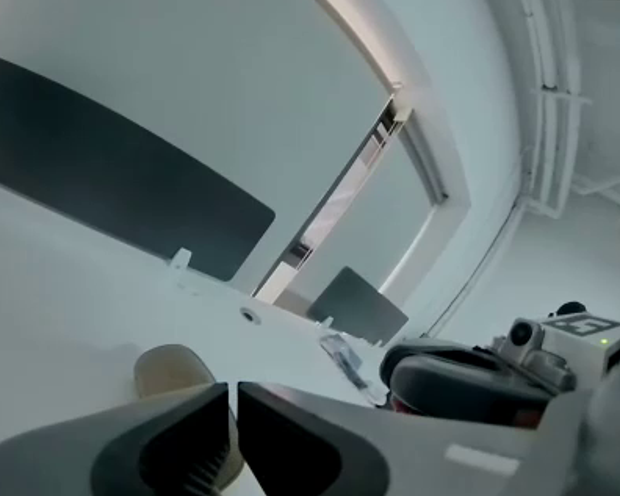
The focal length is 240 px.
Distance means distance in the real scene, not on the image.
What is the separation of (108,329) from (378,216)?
46.34 inches

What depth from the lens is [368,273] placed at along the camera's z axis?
1357 mm

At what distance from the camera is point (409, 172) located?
4.014ft

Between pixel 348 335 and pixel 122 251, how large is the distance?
961 mm

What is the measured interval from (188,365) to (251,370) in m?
0.21

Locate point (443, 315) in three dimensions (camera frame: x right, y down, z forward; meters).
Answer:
(1.331, 0.617, 2.257)

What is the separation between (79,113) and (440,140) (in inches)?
53.60

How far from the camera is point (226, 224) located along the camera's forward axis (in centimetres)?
53.9

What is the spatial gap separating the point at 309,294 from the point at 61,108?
43.75 inches

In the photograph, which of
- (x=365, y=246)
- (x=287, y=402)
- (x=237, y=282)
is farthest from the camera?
(x=365, y=246)

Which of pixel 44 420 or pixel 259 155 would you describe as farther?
pixel 259 155

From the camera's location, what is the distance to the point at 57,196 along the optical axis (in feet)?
0.97

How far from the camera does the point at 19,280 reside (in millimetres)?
152

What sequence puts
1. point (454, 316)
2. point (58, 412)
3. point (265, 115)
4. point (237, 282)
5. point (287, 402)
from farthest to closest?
point (454, 316), point (237, 282), point (265, 115), point (58, 412), point (287, 402)

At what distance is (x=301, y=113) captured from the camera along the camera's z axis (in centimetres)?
73.5

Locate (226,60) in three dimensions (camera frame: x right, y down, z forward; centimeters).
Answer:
(-19.1, -52.2, 53.5)

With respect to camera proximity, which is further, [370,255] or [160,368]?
[370,255]

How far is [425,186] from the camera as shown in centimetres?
136.2

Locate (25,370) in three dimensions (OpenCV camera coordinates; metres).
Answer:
(-0.254, 0.113, 0.097)

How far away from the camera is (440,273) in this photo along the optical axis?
1.60 meters

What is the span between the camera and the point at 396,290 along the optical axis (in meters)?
1.50

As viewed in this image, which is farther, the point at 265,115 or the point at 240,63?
the point at 265,115

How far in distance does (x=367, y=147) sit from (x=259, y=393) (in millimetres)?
1152
